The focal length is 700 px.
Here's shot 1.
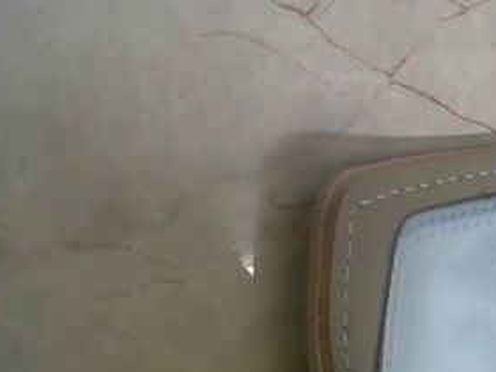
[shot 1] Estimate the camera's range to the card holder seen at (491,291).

Approximately 97 mm.

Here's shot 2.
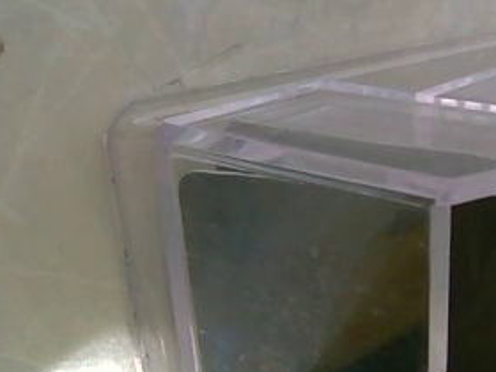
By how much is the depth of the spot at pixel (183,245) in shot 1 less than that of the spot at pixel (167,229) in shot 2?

24 mm.

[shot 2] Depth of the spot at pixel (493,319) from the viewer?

Approximately 79 mm.

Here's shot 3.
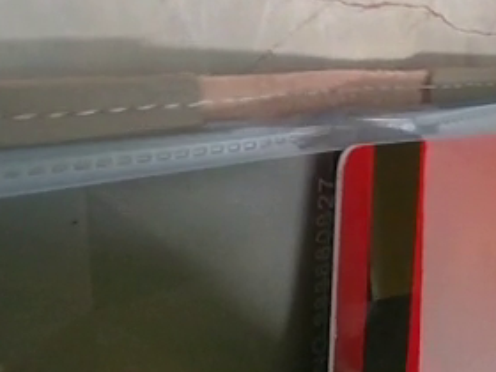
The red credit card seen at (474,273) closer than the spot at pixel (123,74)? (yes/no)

No.

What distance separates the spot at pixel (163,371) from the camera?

Approximately 85 mm.

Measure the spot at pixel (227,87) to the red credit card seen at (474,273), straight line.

Approximately 56 mm.

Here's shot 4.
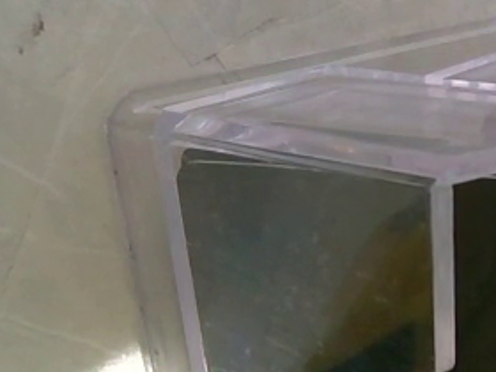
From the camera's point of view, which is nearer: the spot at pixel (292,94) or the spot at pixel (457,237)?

The spot at pixel (457,237).

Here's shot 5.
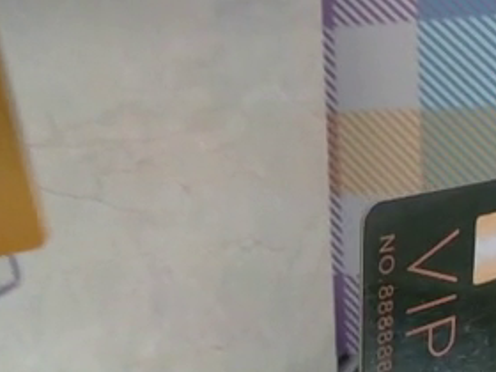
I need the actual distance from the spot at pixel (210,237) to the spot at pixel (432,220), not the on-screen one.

Approximately 364 mm.

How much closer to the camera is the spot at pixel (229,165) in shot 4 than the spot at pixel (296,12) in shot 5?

503 mm.

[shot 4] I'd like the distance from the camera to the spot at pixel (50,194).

Approximately 94 mm.

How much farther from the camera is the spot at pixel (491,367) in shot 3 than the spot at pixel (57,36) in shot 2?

36 mm.

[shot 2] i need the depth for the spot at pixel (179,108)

Approximately 101 mm.

